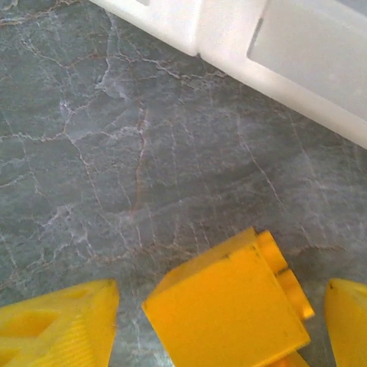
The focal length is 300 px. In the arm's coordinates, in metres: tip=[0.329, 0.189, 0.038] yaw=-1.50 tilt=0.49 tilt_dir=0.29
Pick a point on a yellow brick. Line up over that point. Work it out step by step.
Yellow brick: pixel (229, 306)
Going straight down, the gripper lands at: (222, 293)
Gap right in the picture ≈ 0.003 m
Gap up in the picture ≈ 0.000 m
Picture right, in the arm's axes = (cos(yaw), sin(yaw)) = (cos(-1.50), sin(-1.50)) = (0.071, -0.997)
Picture up, in the arm's axes = (-sin(yaw), cos(yaw)) = (0.997, 0.071)
Move = gap right · picture right + gap up · picture up = 0.003 · (0.071, -0.997) + 0.000 · (0.997, 0.071) = (0.000, -0.003) m
New position = tip + move = (0.329, 0.189) + (0.000, -0.003) = (0.329, 0.186) m
Distance to move = √(0.000² + (-0.003)²) = 0.003 m
Lined up already (within 0.02 m)? 0.003 < 0.02, so yes
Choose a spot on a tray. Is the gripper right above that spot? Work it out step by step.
Tray: pixel (340, 76)
Going straight down, the gripper lands at: (222, 293)
Gap right in the picture ≈ 0.032 m
Gap up in the picture ≈ 0.061 m
Picture right, in the arm's axes = (cos(yaw), sin(yaw)) = (cos(-1.50), sin(-1.50)) = (0.071, -0.997)
Picture up, in the arm's axes = (-sin(yaw), cos(yaw)) = (0.997, 0.071)
Move = gap right · picture right + gap up · picture up = 0.032 · (0.071, -0.997) + 0.061 · (0.997, 0.071) = (0.063, -0.028) m
New position = tip + move = (0.329, 0.189) + (0.063, -0.028) = (0.392, 0.161) m
Distance to move = √(0.063² + (-0.028)²) = 0.069 m
Lined up (within 0.02 m)? 0.069 ≥ 0.02, so no
